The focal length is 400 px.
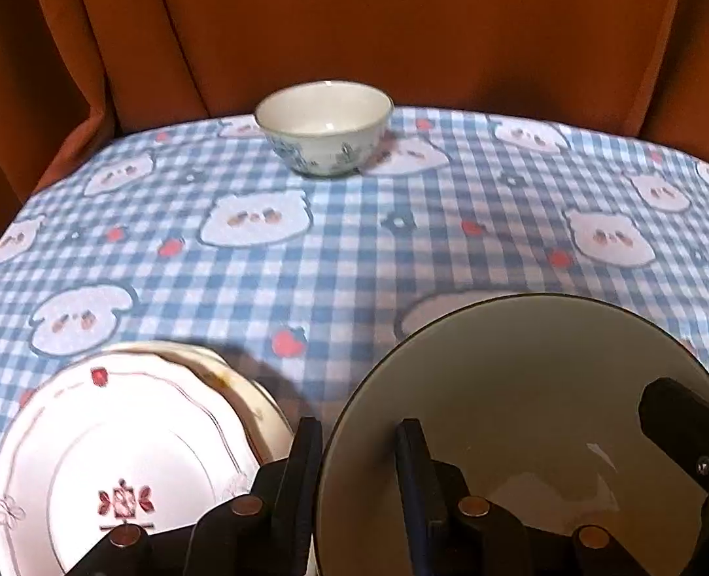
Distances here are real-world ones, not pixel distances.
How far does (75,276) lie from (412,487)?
36.9 centimetres

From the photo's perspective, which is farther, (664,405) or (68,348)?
(68,348)

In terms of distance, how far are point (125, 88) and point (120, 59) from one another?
46mm

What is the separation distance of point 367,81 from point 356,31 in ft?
0.23

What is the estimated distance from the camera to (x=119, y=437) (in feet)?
0.62

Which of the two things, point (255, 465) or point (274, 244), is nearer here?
point (255, 465)

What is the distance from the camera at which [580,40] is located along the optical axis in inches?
14.14

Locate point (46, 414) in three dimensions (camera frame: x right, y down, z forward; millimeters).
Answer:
(-182, 69, 177)

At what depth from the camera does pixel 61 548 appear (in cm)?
14.5

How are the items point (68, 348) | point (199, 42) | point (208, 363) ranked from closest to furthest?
1. point (208, 363)
2. point (68, 348)
3. point (199, 42)

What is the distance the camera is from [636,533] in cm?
9.3

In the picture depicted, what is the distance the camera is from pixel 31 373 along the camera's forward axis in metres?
0.25

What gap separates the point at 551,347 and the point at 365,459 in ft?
0.23

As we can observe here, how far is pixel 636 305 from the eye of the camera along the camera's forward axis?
0.28 metres

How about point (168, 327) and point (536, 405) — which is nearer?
point (536, 405)

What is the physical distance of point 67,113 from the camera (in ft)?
1.54

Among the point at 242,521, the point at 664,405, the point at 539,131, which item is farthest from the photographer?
the point at 539,131

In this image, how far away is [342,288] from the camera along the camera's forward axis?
0.29m

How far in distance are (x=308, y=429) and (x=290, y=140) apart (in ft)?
0.88

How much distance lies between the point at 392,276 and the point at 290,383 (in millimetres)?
111

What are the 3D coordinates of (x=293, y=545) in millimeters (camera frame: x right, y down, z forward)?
(-12, 49, 65)

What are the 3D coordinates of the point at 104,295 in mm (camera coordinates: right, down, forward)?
(-215, 2, 300)

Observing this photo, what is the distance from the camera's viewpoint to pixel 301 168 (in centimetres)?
35.3
